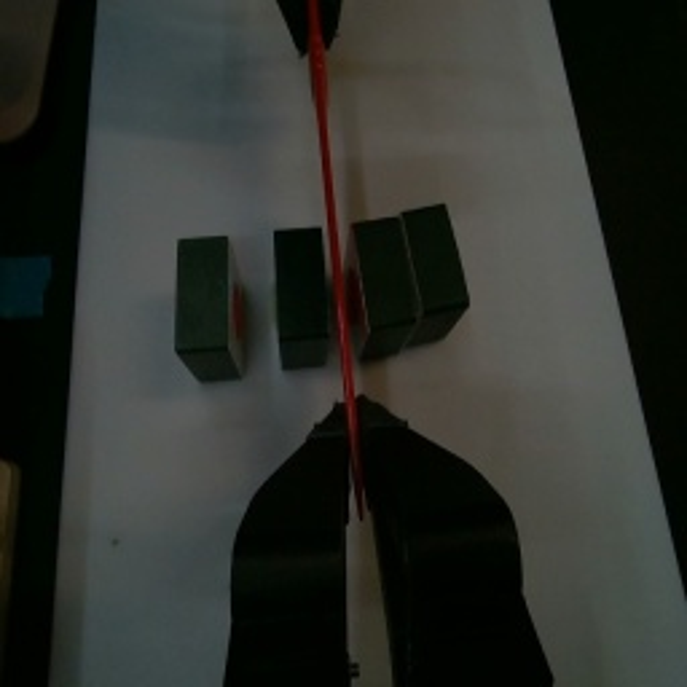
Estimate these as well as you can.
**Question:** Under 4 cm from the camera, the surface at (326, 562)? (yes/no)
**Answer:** No

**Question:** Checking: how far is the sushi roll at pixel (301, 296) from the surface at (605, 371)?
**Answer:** The distance is about 13.7 cm.

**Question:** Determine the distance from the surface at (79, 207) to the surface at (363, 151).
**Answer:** Best guess: 13.5 cm.

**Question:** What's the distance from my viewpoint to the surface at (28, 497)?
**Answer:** Somewhere near 15.7 cm.

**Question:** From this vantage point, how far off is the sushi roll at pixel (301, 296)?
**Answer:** 14.3 cm.

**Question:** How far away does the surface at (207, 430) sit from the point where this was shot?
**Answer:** I'd estimate 16.6 cm.

